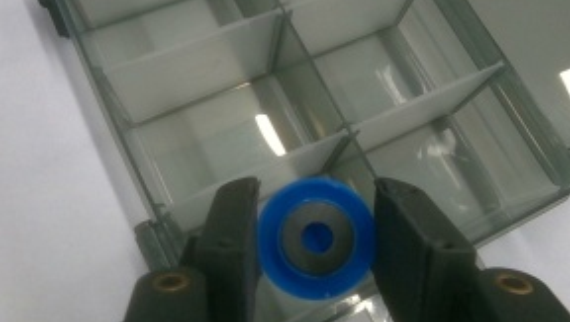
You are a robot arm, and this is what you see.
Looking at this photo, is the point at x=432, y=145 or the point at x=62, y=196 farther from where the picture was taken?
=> When the point at x=432, y=145 and the point at x=62, y=196 are compared by camera distance, the farther is the point at x=432, y=145.
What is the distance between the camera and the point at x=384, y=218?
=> The distance from the camera to the point at x=384, y=218 is 0.085 m.
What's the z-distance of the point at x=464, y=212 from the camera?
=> The z-distance from the camera to the point at x=464, y=212 is 0.179 m.
